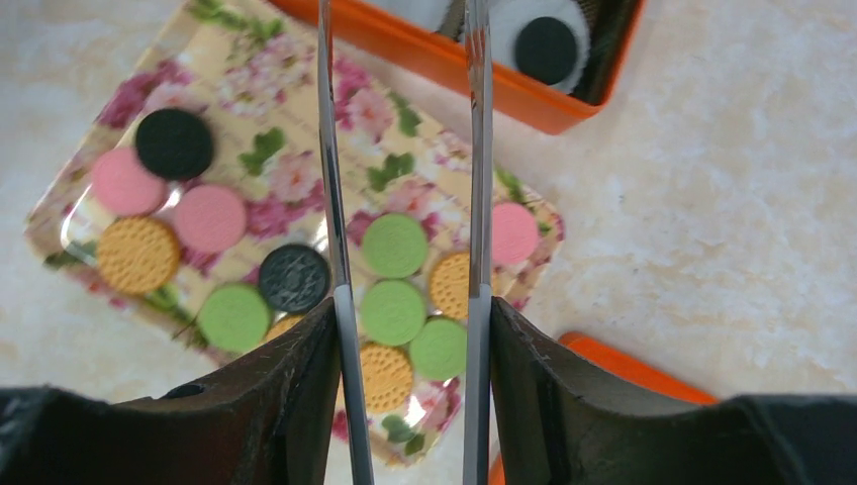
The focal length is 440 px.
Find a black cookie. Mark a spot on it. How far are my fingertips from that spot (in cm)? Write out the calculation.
Where the fingertips would meet: pixel (417, 305), depth: about 14.9 cm
Black cookie: pixel (174, 141), depth: about 27.2 cm
Ahead = object depth - fingertip depth = 27.2 - 14.9 = 12.3 cm
Right of the fingertips: about -15.6 cm
Down from the fingertips: about -8.5 cm
Straight-line distance = sqrt(ahead^2 + right^2 + down^2) = sqrt(12.3^2 + (-15.6)^2 + (-8.5)^2) = 21.6 cm
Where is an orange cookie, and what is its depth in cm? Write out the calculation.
Position in the image: (137, 253)
Edges: (96, 256), (180, 256)
Apparent size = 180 - 96 = 84 px
Real size: about 5.1 cm
Distance = focal length * real size / apparent size = 440 * 5.1 / 84 = 26.7 cm
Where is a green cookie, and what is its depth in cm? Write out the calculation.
Position in the image: (394, 303)
Edges: (393, 280), (393, 346)
Apparent size = 346 - 280 = 66 px
Real size: about 4.4 cm
Distance = focal length * real size / apparent size = 440 * 4.4 / 66 = 29.3 cm
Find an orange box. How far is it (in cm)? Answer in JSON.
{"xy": [417, 50], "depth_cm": 27.1}
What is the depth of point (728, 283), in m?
0.346
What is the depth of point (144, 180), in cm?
27.9
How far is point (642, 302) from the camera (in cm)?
33.7
